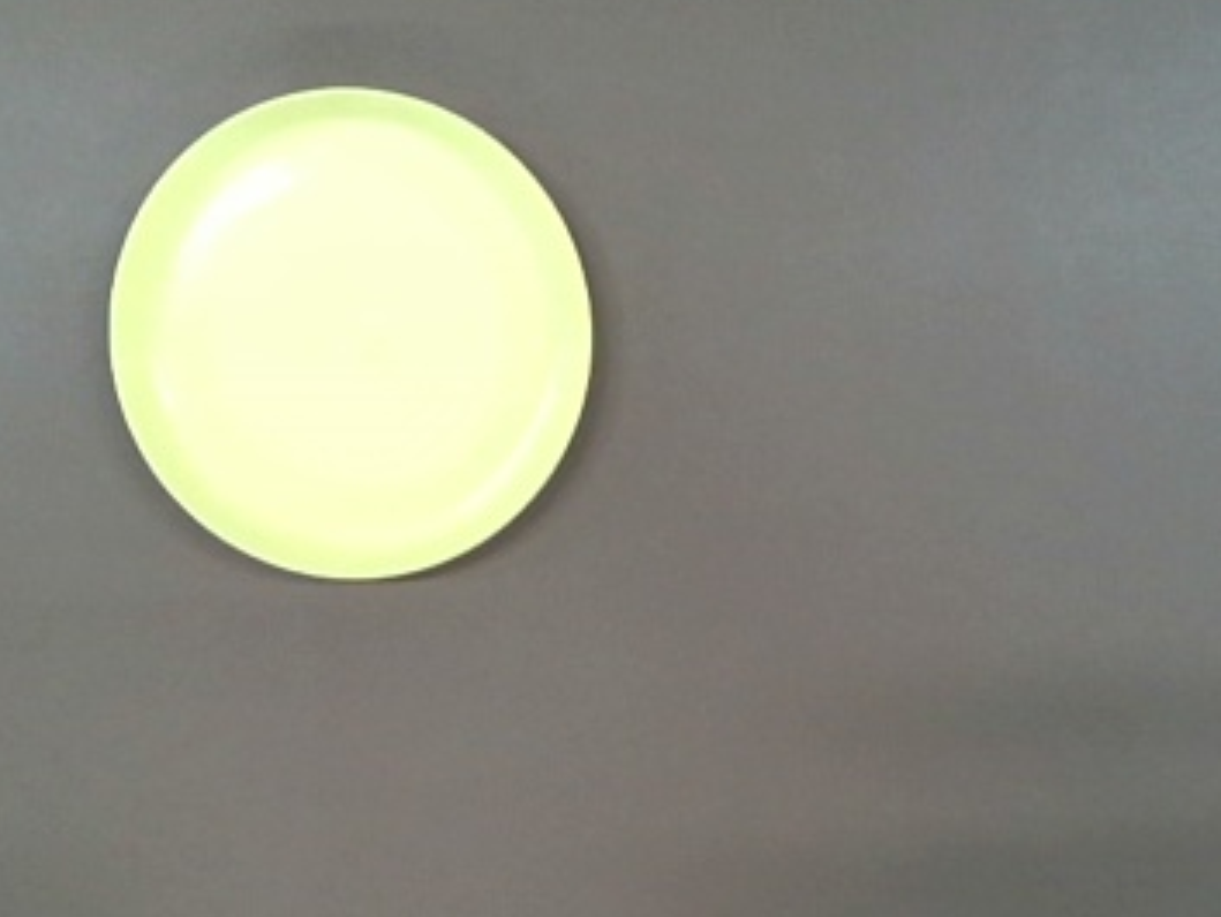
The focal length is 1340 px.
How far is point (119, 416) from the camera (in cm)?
53.5
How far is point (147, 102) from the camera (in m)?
0.514
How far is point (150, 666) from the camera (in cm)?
55.1
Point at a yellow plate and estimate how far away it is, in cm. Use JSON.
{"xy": [347, 285], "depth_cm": 51.7}
